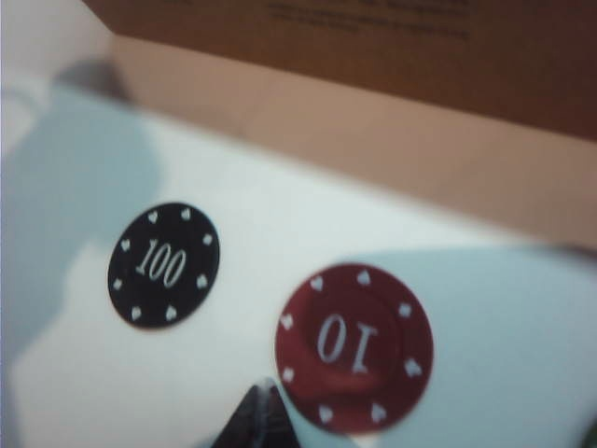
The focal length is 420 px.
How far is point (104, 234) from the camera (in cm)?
14.4
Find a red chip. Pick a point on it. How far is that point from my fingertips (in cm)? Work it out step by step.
Where the fingertips would meet: at (264, 387), depth ~ 9.6 cm
Red chip: at (355, 341), depth ~ 10.4 cm
Ahead = object depth - fingertip depth = 10.4 - 9.6 = 0.8 cm
Right of the fingertips ~ 2.2 cm
Down from the fingertips ~ -0.8 cm
Total distance = sqrt(ahead**2 + right**2 + down**2) = sqrt(0.8**2 + 2.2**2 + (-0.8)**2) = 2.5 cm
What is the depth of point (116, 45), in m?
0.173
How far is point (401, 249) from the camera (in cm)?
10.8
